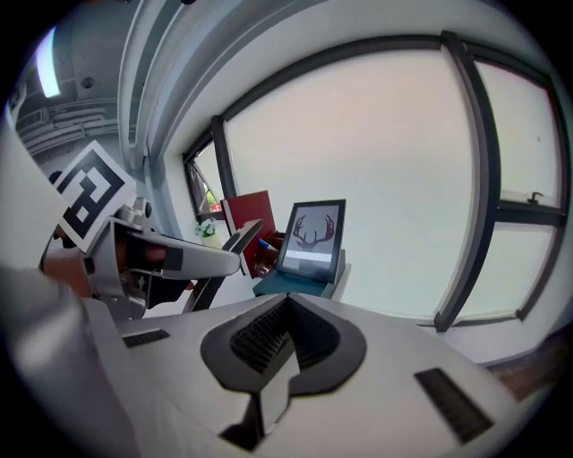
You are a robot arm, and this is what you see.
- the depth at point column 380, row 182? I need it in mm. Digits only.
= 572
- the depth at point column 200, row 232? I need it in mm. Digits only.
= 727
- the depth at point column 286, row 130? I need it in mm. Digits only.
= 727
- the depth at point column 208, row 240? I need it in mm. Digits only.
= 762
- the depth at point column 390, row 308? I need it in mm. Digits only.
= 730
